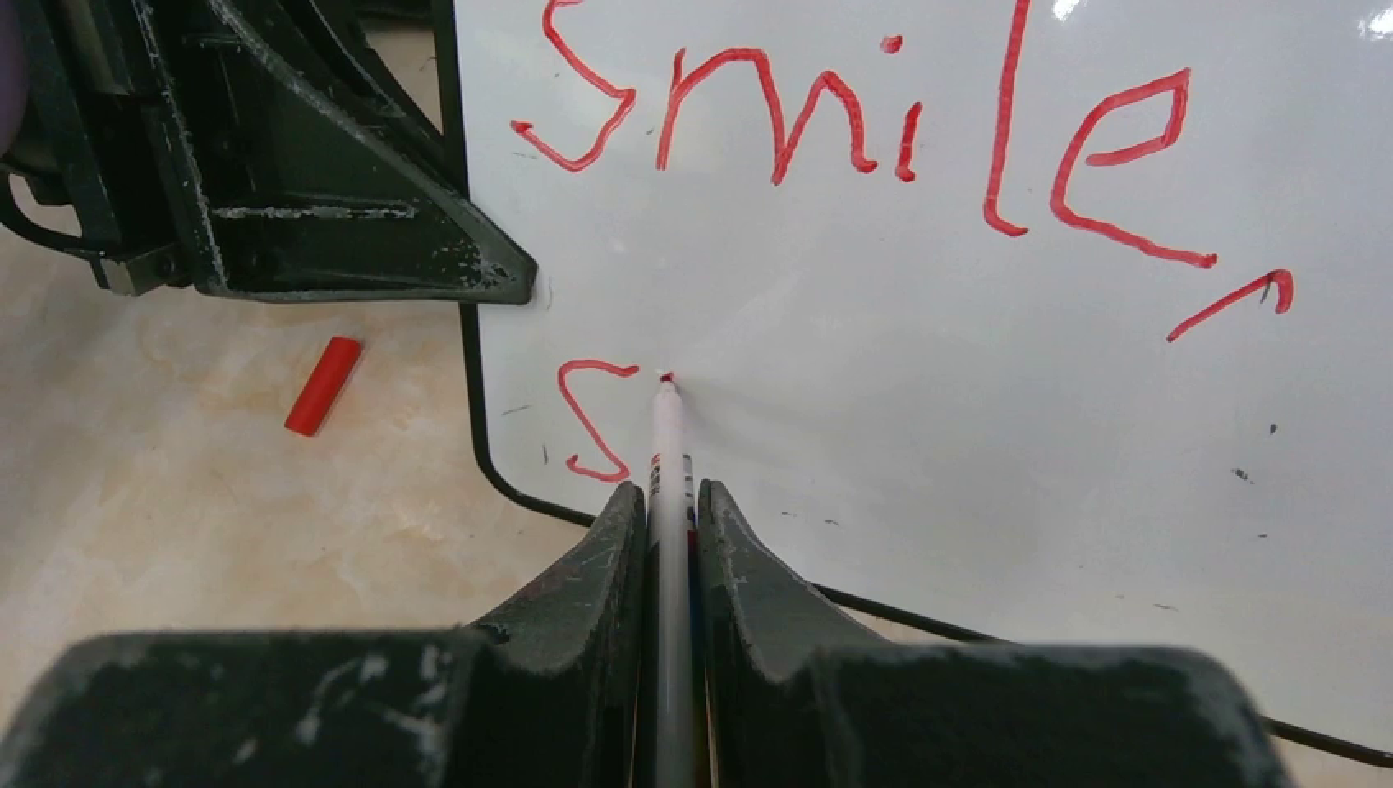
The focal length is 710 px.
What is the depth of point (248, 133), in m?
0.177
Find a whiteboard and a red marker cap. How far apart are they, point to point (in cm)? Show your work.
Whiteboard: at (1042, 475), depth ≈ 18.3 cm
Red marker cap: at (326, 381), depth ≈ 28.2 cm
Offset in the image plane ≈ 23.9 cm
Depth offset = 28.2 - 18.3 = 9.9 cm
Total distance = √(offset in the image plane² + depth offset²) = √(23.9² + 9.9²) = 25.9 cm
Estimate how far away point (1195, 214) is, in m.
0.143
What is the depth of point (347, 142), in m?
0.176
